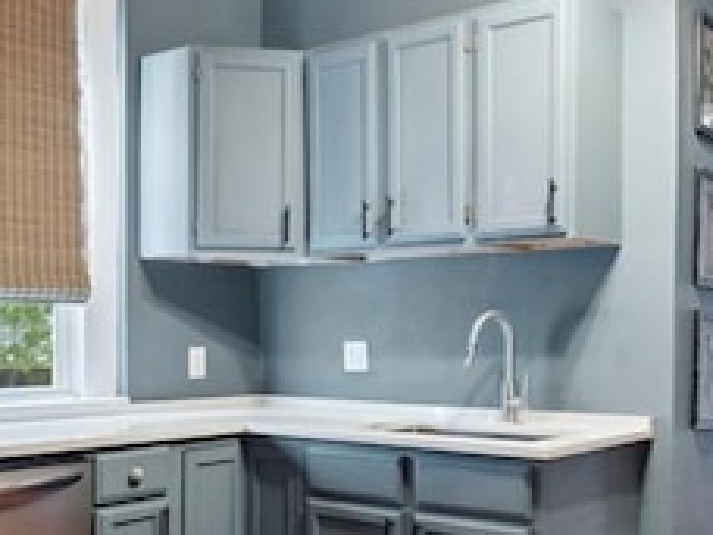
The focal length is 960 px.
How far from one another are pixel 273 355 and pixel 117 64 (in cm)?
125

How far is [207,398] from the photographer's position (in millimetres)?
3850

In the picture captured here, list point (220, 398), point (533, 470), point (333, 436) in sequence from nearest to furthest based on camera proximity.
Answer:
point (533, 470), point (333, 436), point (220, 398)

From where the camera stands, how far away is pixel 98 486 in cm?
278

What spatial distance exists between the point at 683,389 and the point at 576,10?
3.85 ft

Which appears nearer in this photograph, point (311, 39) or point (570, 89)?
point (570, 89)

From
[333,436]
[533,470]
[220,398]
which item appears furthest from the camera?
[220,398]

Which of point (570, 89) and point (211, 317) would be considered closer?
point (570, 89)

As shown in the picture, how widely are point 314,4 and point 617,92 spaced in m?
1.48

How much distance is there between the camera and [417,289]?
3.51 meters

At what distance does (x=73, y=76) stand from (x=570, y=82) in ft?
5.87

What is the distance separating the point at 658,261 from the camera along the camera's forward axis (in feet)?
9.45

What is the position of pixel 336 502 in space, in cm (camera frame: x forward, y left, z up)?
(291, 6, -72)

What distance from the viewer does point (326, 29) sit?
3.95 metres

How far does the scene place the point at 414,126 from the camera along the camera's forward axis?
3.17 metres

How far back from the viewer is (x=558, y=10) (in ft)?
9.35

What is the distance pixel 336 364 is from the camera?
376 cm

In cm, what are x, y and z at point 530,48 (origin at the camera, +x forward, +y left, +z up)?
(290, -52, 64)

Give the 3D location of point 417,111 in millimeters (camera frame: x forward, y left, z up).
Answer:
(3162, -208, 493)

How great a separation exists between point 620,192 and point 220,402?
1.81 meters

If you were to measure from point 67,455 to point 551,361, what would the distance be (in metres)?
1.50

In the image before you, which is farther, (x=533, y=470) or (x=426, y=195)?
(x=426, y=195)

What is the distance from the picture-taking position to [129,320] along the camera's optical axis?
3646 millimetres
